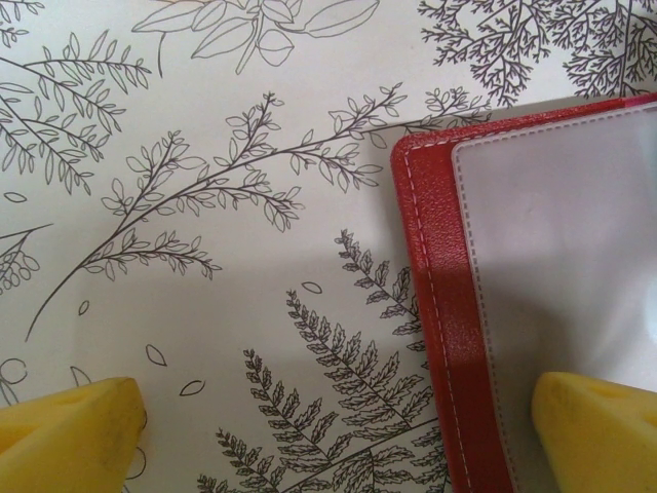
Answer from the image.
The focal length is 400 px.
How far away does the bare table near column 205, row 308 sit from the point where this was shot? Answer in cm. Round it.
10cm
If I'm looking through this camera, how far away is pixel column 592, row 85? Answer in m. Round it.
0.10m
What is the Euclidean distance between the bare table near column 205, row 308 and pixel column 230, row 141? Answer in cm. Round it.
4cm
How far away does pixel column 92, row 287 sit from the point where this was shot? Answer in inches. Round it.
4in
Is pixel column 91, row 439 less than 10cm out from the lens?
yep
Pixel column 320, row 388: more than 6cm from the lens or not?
yep
